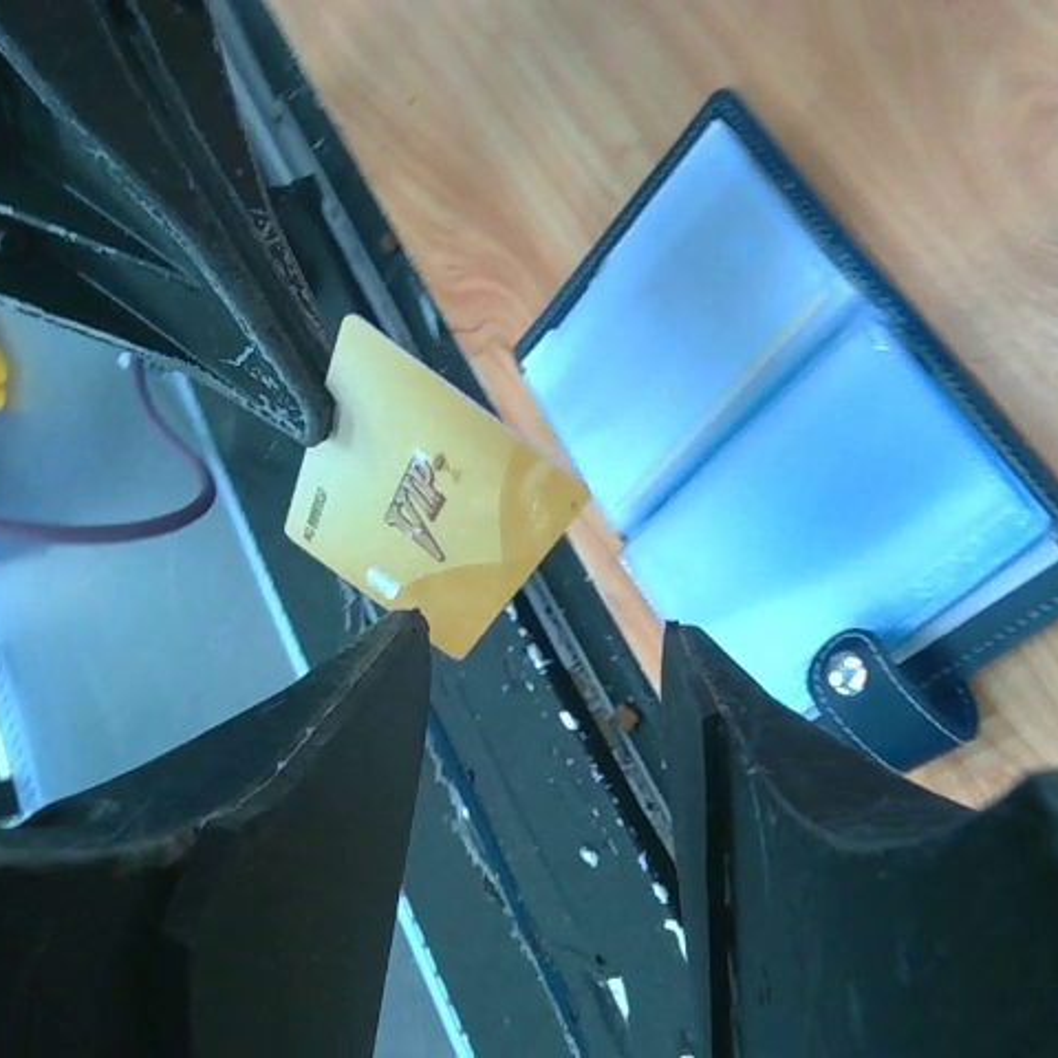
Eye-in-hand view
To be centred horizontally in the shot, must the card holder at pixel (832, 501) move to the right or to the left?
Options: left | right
left
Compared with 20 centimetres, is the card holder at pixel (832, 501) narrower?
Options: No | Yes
Yes
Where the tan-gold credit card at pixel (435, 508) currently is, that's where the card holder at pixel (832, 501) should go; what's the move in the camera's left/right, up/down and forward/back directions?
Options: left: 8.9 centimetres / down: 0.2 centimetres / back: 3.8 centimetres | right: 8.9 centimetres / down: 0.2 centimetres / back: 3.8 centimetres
left: 8.9 centimetres / down: 0.2 centimetres / back: 3.8 centimetres
